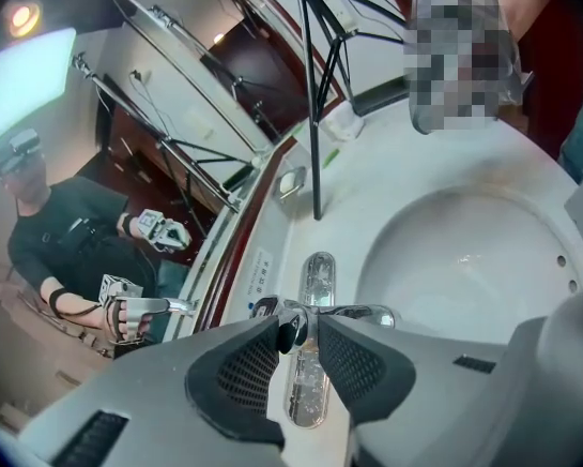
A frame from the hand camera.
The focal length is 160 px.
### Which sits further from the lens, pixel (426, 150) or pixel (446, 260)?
pixel (426, 150)

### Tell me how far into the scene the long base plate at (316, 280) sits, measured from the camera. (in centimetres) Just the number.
26.3

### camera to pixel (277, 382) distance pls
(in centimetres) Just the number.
18.9

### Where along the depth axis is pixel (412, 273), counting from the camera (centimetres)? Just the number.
18.3

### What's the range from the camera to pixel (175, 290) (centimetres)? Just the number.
61.6

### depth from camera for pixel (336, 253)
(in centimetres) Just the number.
27.6

